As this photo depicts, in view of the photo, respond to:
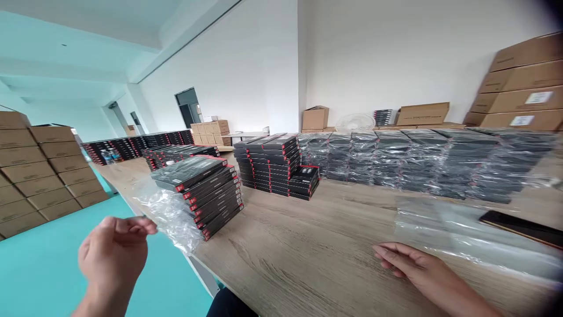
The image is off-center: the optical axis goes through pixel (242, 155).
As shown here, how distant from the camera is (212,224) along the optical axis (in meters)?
0.404

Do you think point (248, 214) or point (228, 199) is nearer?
point (228, 199)

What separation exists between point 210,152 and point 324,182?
1.980ft

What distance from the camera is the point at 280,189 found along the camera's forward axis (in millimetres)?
588

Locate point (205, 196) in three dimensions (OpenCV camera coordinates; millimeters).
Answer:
(-96, 141, 366)

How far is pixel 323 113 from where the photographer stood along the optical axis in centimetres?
207.8

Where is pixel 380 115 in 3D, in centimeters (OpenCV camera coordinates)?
(186.1, -72.4, 188.7)

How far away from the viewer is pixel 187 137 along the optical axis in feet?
6.821

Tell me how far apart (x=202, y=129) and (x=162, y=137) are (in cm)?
229.4

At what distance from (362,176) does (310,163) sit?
21.0 cm

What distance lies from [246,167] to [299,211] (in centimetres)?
30.0

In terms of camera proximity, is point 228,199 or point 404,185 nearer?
point 228,199

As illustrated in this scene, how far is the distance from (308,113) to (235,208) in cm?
227.4

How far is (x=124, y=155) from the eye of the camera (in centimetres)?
180.7

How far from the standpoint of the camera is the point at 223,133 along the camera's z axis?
3.805 m

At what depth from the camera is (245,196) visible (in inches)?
24.66

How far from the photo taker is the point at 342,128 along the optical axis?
1.468 m

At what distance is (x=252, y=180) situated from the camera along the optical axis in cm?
65.3

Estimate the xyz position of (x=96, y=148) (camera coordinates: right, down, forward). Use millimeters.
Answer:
(-1608, -105, 1540)

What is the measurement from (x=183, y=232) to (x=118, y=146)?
1992 mm
